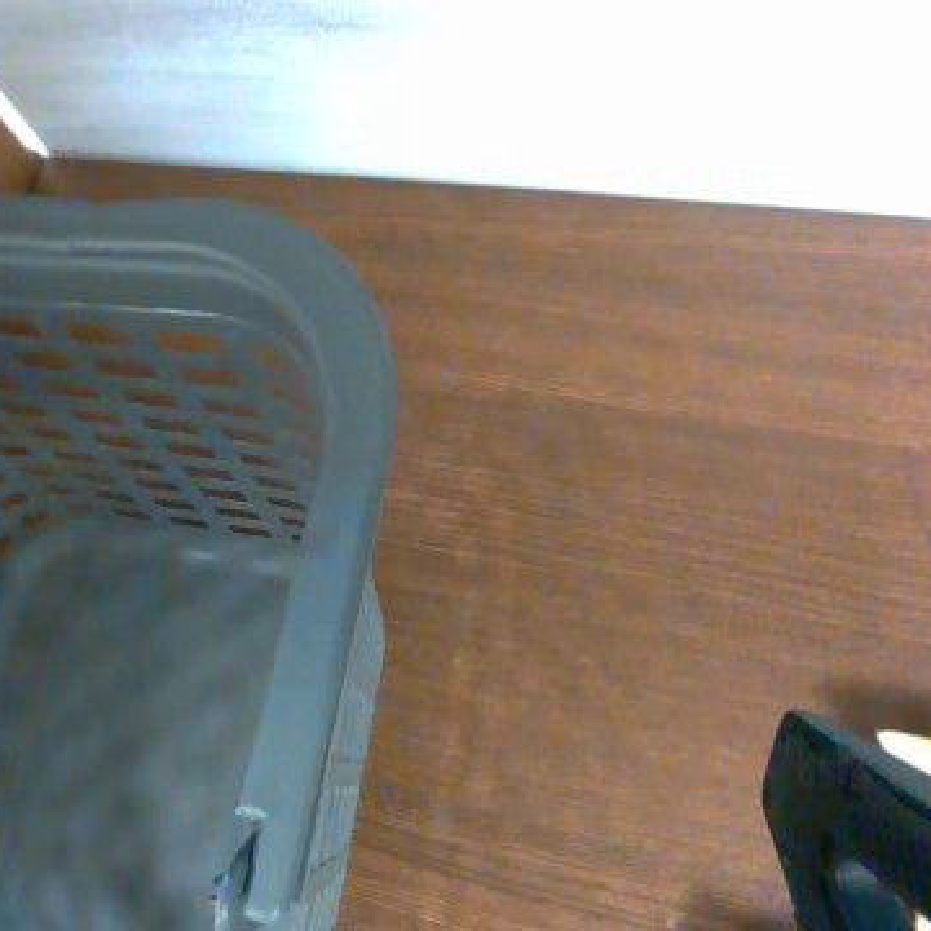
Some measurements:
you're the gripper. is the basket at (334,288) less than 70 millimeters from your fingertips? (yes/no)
No.

